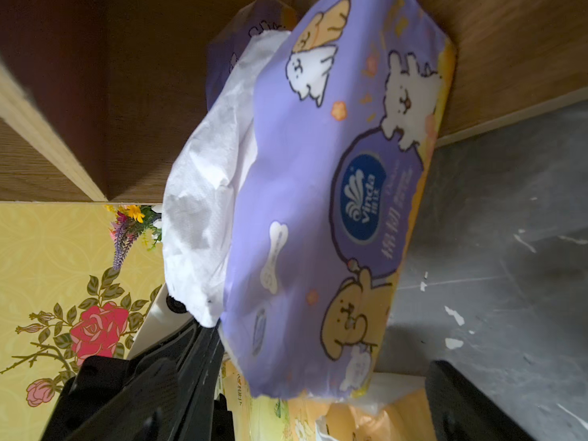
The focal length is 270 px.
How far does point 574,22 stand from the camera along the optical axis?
84 millimetres

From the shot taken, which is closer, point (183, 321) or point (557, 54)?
point (557, 54)

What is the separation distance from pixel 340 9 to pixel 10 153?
268 mm

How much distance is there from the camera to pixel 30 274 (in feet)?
2.026

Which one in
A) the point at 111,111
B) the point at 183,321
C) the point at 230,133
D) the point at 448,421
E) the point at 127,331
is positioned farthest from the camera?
the point at 127,331

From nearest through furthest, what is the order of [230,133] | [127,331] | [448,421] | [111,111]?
[448,421]
[230,133]
[111,111]
[127,331]

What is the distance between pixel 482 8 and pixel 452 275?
0.362 ft

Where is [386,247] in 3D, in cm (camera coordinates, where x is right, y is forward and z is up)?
(3.3, 9.5, -0.9)

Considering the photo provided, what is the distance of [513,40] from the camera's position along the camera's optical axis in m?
0.098

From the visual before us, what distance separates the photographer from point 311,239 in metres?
0.085

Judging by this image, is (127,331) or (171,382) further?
(127,331)

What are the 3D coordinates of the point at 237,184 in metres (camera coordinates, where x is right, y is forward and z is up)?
(-0.025, 0.122, 0.015)

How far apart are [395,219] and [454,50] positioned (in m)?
0.077

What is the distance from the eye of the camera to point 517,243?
4.48 inches

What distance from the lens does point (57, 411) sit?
5.66 inches

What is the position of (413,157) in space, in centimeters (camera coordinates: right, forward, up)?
(4.4, 9.8, 2.2)

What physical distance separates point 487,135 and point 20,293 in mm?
861

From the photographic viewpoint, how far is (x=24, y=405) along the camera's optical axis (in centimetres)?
54.5

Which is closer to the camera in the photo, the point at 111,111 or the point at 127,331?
the point at 111,111

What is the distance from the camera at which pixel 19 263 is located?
61.6 centimetres

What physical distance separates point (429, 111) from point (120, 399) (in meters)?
0.134

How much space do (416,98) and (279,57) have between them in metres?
0.055

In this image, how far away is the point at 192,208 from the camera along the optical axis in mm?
131
